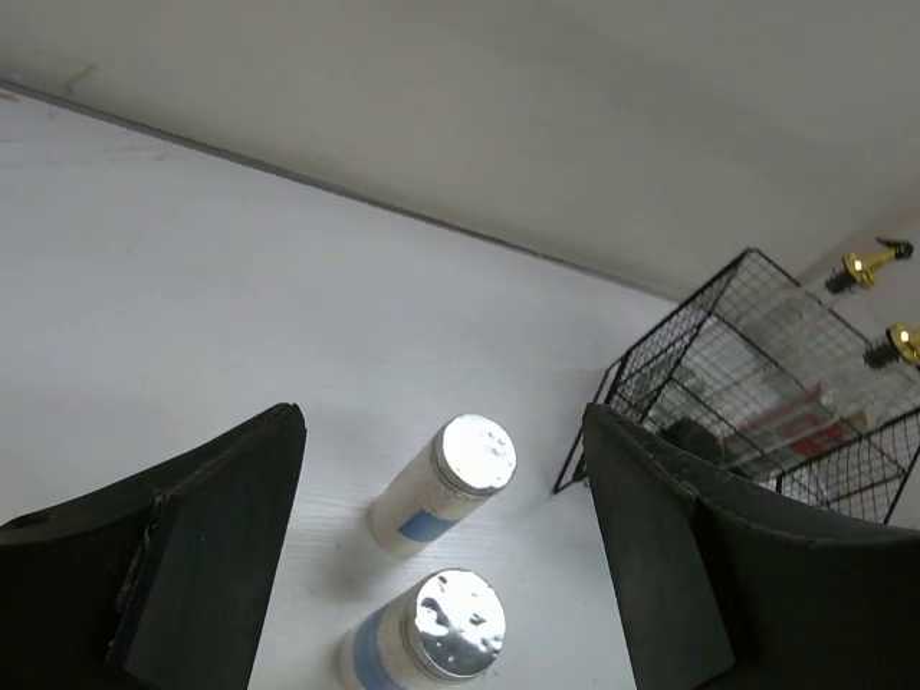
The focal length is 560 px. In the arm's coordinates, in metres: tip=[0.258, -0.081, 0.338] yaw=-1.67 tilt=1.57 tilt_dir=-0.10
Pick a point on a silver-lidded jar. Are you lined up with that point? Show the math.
Silver-lidded jar: at (467, 463)
Going straight down, the gripper lands at: (243, 653)
Offset right in the picture ≈ 0.097 m
Offset up in the picture ≈ 0.095 m
Picture right, in the arm's axes = (cos(yaw), sin(yaw)) = (cos(-1.67), sin(-1.67)) = (-0.099, -0.995)
Picture up, in the arm's axes = (-sin(yaw), cos(yaw)) = (0.995, -0.099)
Move = offset right × picture right + offset up × picture up = 0.097 × (-0.099, -0.995) + 0.095 × (0.995, -0.099) = (0.085, -0.106) m
New position = tip + move = (0.258, -0.081) + (0.085, -0.106) = (0.343, -0.187) m
Distance to move = √(0.085² + (-0.106)²) = 0.136 m
Lined up (within 0.02 m)? 0.136 ≥ 0.02, so no
